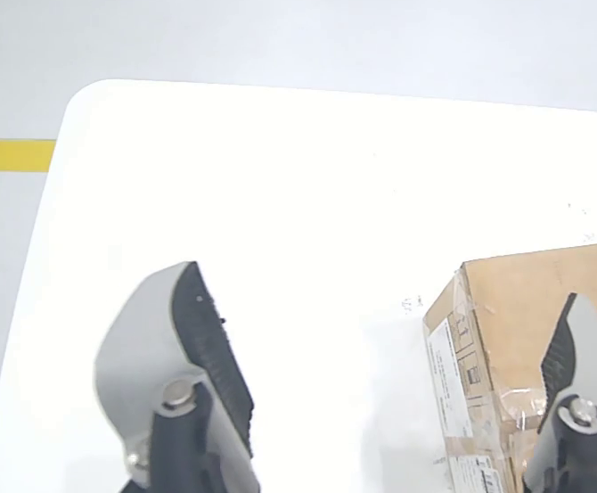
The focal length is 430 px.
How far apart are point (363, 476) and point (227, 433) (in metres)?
0.360

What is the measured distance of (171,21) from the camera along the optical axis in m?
1.476

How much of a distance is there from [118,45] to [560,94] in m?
1.409

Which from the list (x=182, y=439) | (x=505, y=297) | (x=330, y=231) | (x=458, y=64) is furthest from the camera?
(x=458, y=64)

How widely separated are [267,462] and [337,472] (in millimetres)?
68

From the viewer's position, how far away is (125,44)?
1447 mm

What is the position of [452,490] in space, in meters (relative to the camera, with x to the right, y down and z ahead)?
(0.147, 0.240, 0.376)

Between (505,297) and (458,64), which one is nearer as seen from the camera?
(505,297)

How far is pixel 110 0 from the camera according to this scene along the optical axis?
4.992ft

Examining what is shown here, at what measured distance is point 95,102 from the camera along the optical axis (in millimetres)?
579

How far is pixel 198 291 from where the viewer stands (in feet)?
0.385

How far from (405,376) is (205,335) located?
357 mm

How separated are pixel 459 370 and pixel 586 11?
178.1cm

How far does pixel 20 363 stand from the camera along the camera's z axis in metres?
0.458

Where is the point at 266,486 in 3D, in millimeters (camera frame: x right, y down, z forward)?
(-33, 228, 396)

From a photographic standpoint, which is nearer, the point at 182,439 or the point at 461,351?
the point at 182,439

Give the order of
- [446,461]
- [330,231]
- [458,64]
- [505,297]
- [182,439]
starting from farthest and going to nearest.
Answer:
[458,64], [330,231], [446,461], [505,297], [182,439]

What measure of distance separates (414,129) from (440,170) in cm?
6.6

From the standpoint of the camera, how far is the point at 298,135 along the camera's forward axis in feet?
1.787

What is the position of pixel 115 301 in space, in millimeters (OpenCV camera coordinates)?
(-187, 58, 478)

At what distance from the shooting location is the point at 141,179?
0.532m

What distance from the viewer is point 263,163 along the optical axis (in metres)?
0.531

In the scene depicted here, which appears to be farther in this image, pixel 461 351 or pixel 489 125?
pixel 489 125
